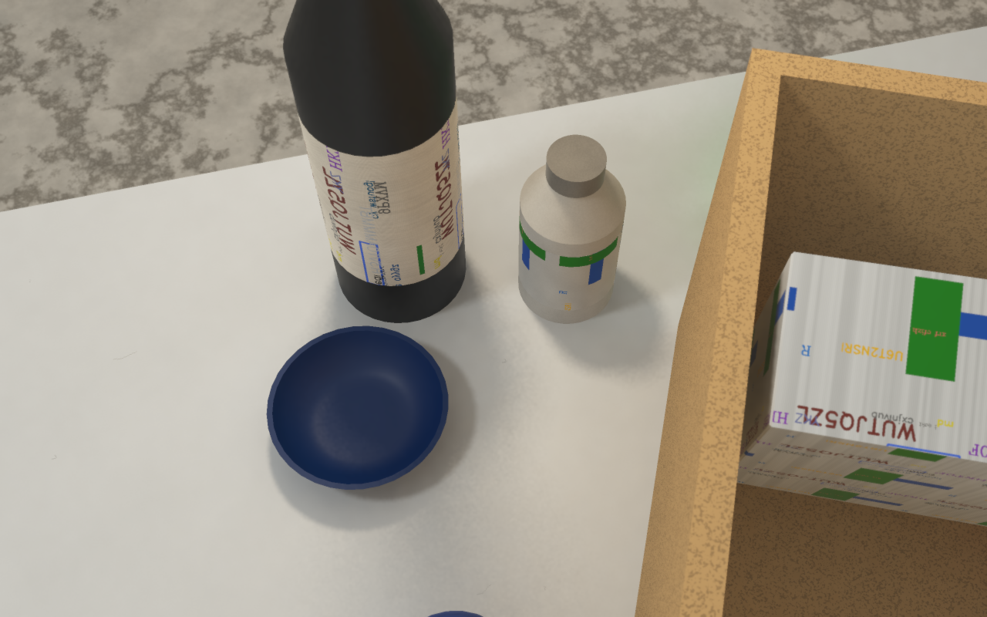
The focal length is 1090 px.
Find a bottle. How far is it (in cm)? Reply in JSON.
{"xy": [570, 232], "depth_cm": 55.5}
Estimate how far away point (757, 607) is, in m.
0.538
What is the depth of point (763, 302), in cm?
56.5
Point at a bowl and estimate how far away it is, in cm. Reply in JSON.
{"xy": [357, 407], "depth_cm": 59.6}
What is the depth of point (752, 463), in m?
0.449
